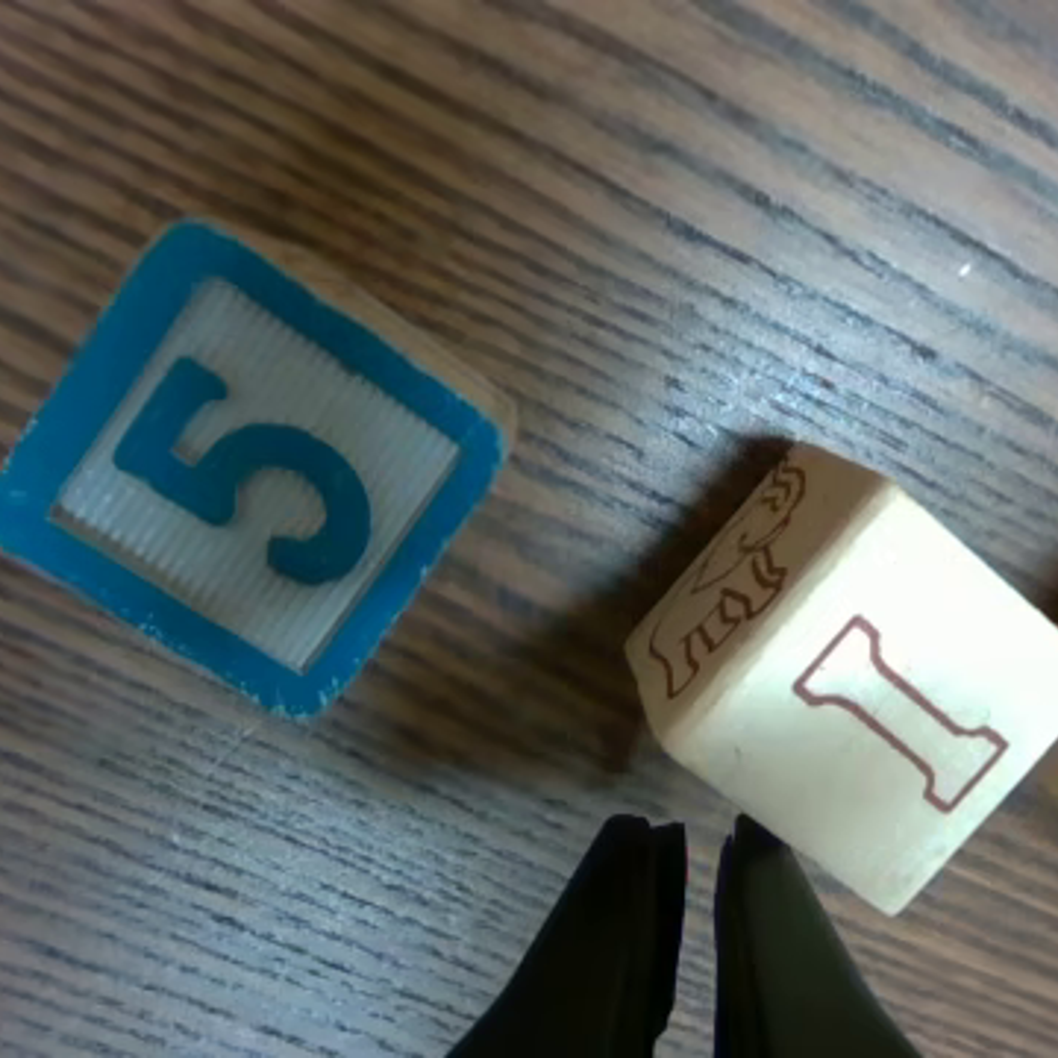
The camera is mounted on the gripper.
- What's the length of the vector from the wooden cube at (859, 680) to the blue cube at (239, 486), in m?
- 0.053 m
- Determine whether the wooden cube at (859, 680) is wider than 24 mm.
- yes
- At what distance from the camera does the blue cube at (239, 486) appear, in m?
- 0.073 m
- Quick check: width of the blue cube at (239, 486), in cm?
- 3.0 cm
